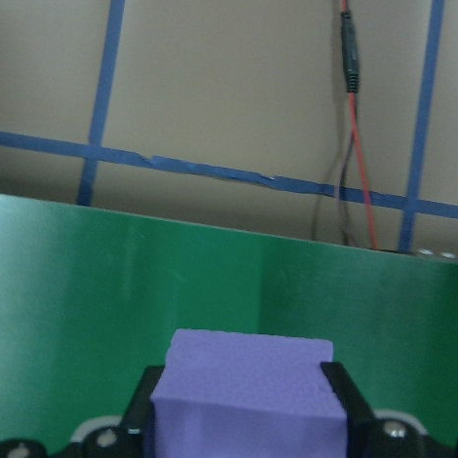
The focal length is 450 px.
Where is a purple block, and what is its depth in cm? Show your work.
Pixel: (237, 395)
Opposite edges: (153, 393), (333, 393)
Apparent size = 333 - 153 = 180 px
True size ~ 5.2 cm
Depth = focal length * true size / apparent size = 450 * 5.2 / 180 = 13.0 cm
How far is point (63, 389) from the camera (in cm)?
24.8
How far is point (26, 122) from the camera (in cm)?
31.8
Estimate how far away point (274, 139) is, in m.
0.332
